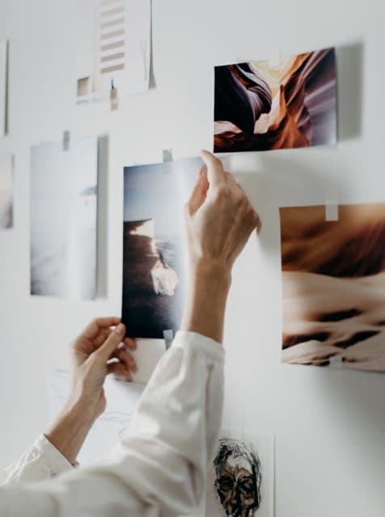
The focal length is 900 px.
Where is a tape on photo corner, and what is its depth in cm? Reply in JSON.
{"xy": [113, 97], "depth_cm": 123.0}
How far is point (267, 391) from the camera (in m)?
1.11
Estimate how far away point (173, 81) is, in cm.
117.3
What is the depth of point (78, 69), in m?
1.27
